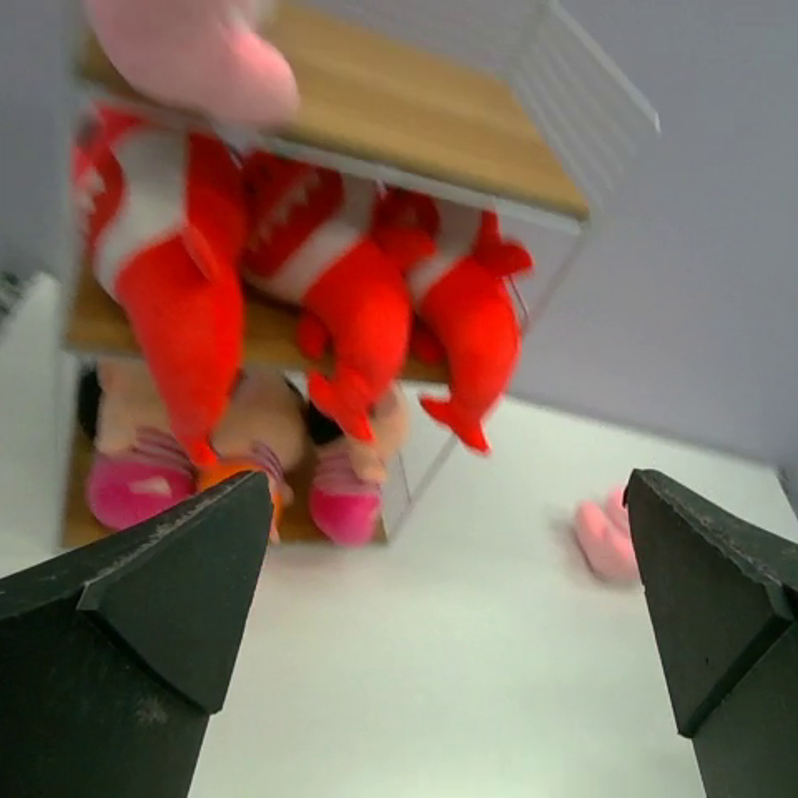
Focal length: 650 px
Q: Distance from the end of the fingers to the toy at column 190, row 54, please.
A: 21.5 cm away.
